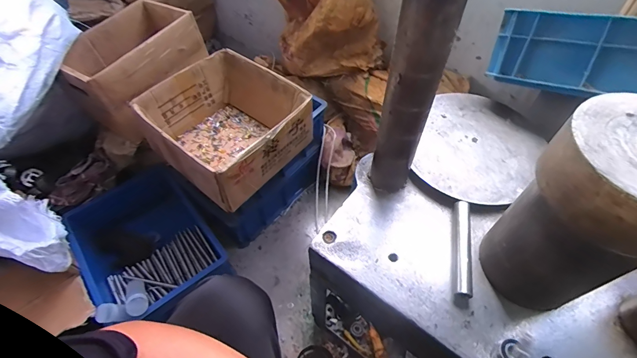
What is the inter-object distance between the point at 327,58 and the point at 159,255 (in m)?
0.774

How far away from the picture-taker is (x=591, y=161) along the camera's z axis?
0.945 feet

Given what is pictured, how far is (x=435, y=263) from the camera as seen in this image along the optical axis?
0.503 metres

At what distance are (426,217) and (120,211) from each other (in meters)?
0.878

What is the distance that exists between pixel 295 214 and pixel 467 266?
0.650 m

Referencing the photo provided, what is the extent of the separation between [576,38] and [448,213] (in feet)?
1.163

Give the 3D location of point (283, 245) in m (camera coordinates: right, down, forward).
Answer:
(-0.106, 0.200, 1.012)

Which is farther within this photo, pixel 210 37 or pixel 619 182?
pixel 210 37

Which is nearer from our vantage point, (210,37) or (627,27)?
(627,27)

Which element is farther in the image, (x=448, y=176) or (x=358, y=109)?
(x=358, y=109)

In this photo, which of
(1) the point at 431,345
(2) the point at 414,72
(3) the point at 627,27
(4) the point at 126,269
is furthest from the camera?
(4) the point at 126,269

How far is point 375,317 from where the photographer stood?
83.8 centimetres

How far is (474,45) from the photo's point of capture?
966mm

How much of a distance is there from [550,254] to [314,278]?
0.378 m

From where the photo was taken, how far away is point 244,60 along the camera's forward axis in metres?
0.862

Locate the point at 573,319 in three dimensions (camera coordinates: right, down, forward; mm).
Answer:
(347, 191, 455)

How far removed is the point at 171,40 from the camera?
0.831m

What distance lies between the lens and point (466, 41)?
38.49 inches

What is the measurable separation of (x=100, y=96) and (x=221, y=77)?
28.0 centimetres

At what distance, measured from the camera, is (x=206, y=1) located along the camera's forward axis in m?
1.460

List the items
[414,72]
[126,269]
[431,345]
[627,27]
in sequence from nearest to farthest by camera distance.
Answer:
[414,72] → [627,27] → [431,345] → [126,269]

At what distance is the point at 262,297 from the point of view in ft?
1.555

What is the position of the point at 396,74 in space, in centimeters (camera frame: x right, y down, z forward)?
(9.5, -12.7, 40.7)
